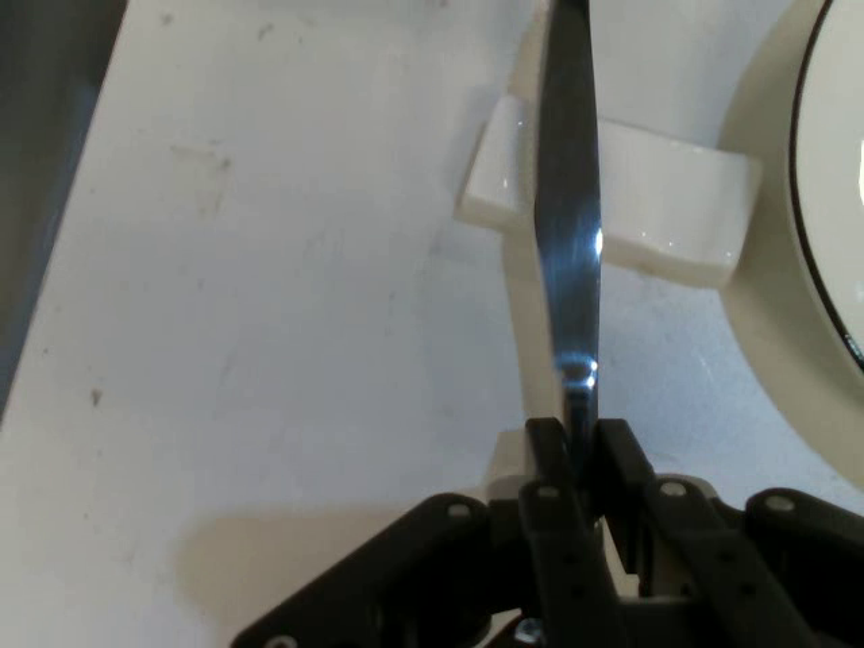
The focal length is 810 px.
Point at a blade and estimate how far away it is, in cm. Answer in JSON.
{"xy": [569, 161], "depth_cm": 19.2}
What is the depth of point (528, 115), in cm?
21.9
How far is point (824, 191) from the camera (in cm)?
19.5
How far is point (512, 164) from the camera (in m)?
0.217
